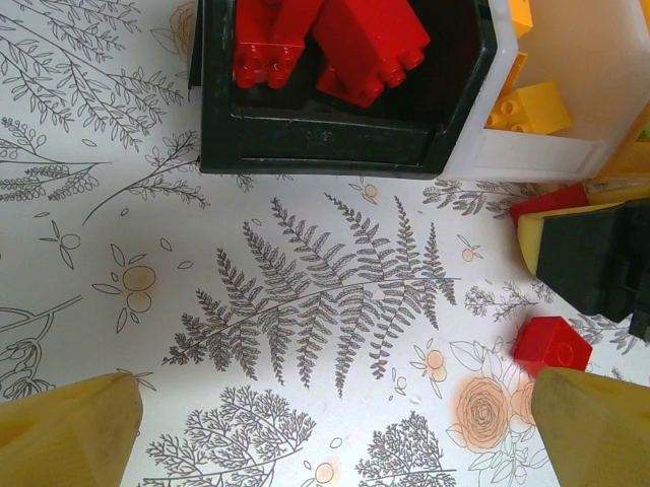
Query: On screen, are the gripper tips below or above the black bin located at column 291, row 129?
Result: below
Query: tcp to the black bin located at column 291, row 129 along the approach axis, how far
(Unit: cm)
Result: 10 cm
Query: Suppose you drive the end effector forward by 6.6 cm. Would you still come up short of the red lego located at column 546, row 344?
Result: yep
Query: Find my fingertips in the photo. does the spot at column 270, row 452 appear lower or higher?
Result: lower
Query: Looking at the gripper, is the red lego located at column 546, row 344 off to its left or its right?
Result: right
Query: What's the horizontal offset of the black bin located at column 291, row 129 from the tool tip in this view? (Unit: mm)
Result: 17 mm left
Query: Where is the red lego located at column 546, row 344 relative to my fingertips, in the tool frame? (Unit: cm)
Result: 12 cm right, 8 cm down and 11 cm forward
